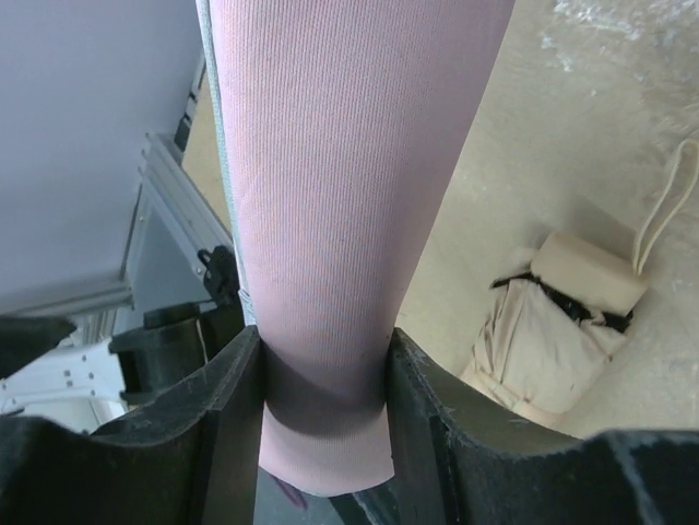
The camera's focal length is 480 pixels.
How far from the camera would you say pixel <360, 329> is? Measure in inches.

About 4.8 inches.

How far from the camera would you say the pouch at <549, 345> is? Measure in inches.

About 10.0 inches.

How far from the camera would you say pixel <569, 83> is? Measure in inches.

About 10.6 inches.

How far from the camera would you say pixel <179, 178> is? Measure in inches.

About 23.0 inches.

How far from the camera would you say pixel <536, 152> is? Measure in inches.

About 11.3 inches.

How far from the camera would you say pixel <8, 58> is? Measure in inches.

About 17.5 inches.

